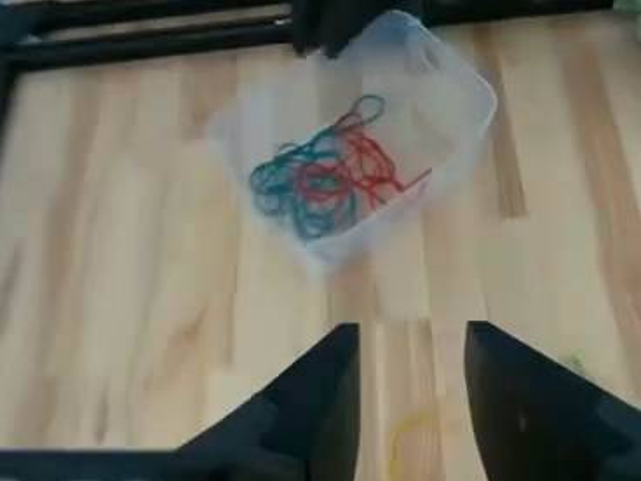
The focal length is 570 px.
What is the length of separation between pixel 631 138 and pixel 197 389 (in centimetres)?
41.3

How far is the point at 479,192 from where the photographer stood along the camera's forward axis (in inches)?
18.35

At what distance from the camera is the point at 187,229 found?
49.9 centimetres

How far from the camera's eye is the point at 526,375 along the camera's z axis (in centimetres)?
7.9

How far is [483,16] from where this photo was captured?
53.6 centimetres

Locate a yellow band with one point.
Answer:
[394, 455]

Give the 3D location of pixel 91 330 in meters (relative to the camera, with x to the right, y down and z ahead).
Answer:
(-0.186, 0.074, 0.475)

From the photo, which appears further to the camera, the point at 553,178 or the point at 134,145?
the point at 134,145

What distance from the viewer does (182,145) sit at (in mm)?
537

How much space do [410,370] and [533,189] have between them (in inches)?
7.24

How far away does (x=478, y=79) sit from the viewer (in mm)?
512

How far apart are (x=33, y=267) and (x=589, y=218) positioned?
473 millimetres

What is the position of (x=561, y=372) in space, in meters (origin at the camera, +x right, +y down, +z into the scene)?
(0.035, 0.019, 0.079)

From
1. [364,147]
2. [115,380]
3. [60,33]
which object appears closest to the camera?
[115,380]

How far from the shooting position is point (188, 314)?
46.6cm

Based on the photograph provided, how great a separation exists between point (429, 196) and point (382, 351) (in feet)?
0.45

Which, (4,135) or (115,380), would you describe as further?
(4,135)

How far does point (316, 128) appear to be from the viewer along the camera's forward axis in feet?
1.71
